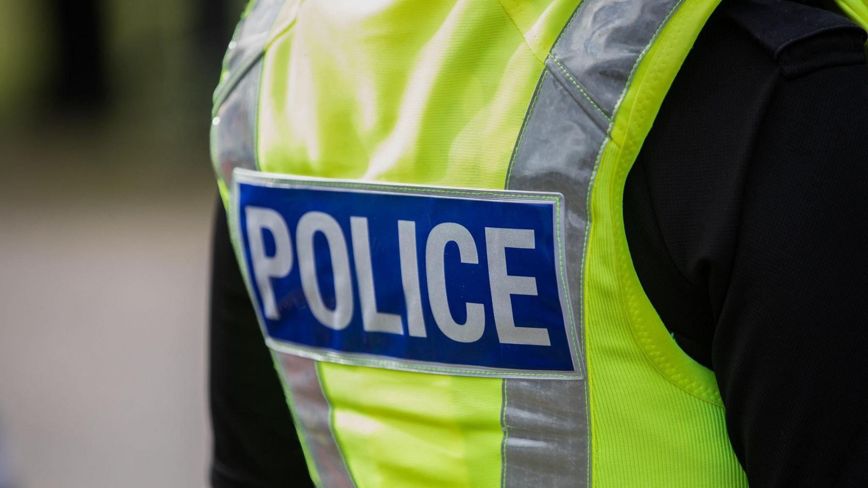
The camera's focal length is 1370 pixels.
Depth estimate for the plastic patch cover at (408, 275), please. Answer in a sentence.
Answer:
In this image, the depth of the plastic patch cover at (408, 275) is roughly 0.948 metres.
